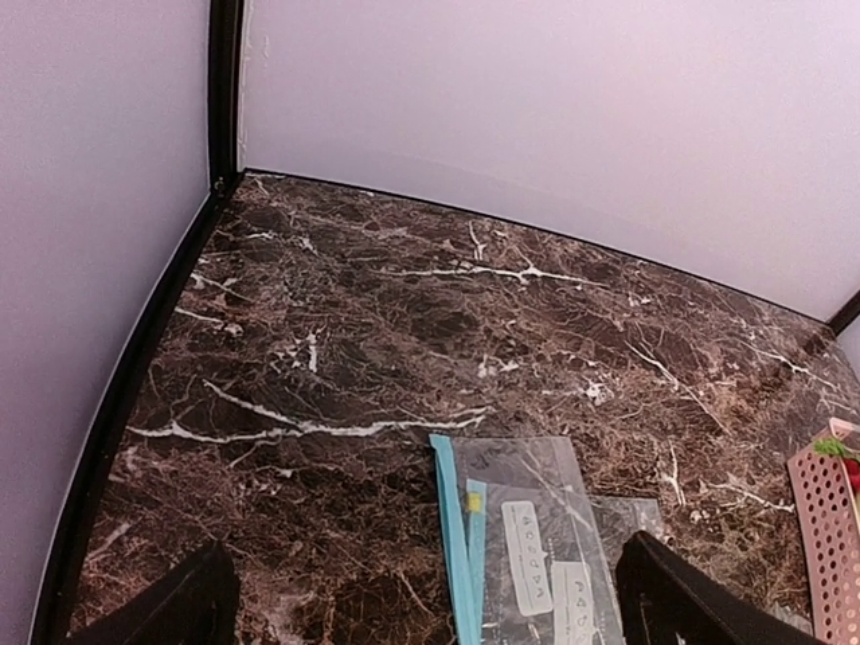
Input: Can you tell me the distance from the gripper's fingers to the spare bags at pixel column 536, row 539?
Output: Around 25.5 cm.
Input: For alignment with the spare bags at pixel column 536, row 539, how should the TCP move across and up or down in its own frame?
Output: Right: 8.4 cm; down: 18.4 cm.
